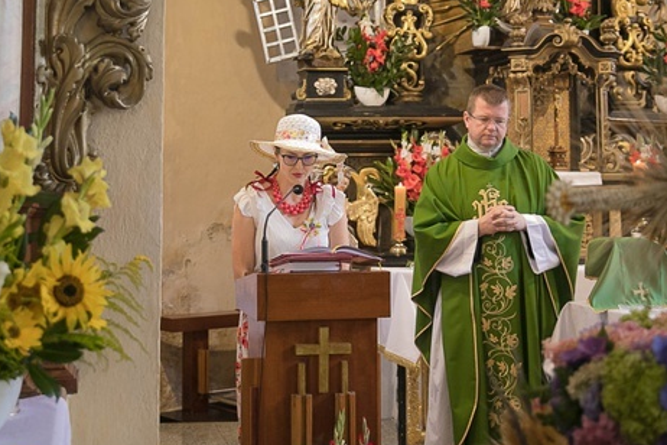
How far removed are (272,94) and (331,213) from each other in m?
4.32

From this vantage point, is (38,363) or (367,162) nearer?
(38,363)

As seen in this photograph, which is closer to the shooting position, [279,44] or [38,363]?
[38,363]

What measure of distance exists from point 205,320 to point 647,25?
4.42 metres

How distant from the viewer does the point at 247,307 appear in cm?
498

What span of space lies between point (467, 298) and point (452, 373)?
36 cm

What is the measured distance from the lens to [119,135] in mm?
3731

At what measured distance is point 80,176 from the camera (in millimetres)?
2446

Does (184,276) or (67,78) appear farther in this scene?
(184,276)

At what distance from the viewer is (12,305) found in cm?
224

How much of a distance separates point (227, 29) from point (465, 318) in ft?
15.7

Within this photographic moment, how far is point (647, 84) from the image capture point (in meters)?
9.74

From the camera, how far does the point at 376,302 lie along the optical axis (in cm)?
479

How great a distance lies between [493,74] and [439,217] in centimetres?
381

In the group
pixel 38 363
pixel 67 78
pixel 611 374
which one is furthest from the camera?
pixel 67 78

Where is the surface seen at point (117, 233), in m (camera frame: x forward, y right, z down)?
(3.75, -0.70, 0.04)

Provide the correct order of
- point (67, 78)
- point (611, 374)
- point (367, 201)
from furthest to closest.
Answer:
point (367, 201) → point (67, 78) → point (611, 374)

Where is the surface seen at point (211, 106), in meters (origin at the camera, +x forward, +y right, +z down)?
(9.59, -1.01, -0.97)

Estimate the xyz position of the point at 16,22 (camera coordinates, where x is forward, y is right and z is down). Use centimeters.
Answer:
(331, -92, -58)

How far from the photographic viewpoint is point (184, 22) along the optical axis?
31.1 feet

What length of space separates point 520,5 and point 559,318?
167 inches

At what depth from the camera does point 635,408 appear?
1.85 meters

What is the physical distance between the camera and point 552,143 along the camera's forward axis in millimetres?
9153
